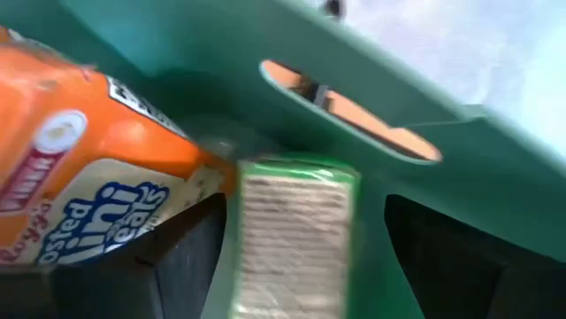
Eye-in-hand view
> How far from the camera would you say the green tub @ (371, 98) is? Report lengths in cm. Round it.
7
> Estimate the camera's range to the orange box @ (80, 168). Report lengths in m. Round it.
0.07
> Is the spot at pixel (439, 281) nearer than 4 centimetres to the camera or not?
no
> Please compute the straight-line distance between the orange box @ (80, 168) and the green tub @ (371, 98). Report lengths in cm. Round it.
7
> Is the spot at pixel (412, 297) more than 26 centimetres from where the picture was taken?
no
